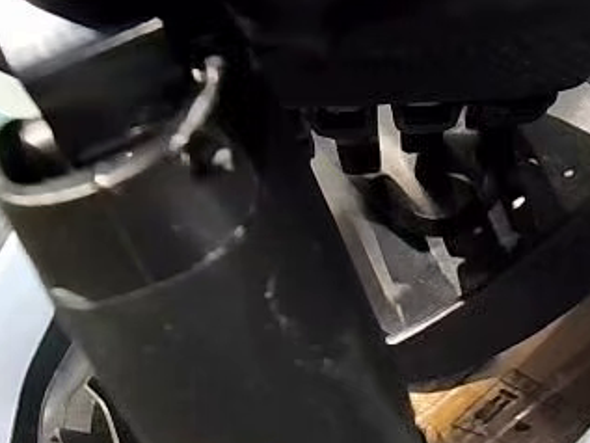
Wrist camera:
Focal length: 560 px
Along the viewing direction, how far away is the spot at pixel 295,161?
Roughly 64 mm.
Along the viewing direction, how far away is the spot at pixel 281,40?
Roughly 65 mm.
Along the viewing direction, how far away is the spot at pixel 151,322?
Roughly 57 mm.
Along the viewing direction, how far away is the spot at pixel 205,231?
Roughly 55 mm.
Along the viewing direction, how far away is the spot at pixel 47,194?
Roughly 54 mm.
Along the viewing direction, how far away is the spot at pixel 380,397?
Roughly 66 mm.
